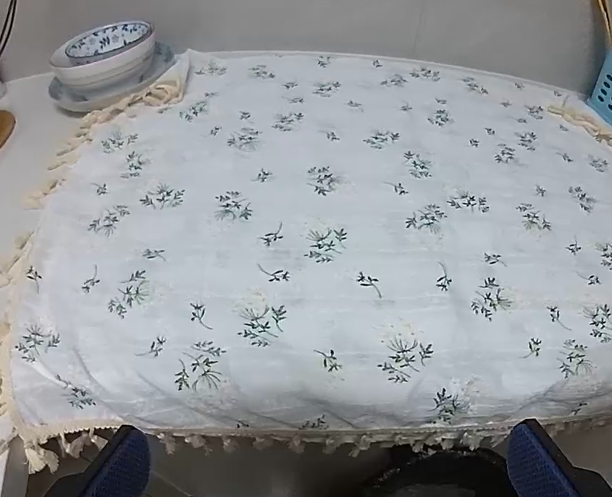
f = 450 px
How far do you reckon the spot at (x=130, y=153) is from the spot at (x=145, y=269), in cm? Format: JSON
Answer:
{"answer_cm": 18.4}
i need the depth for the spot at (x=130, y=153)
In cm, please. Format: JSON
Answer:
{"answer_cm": 49.1}
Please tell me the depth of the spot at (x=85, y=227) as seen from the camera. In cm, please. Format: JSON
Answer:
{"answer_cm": 41.5}
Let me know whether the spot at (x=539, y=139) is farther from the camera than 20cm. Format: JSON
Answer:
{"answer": true}
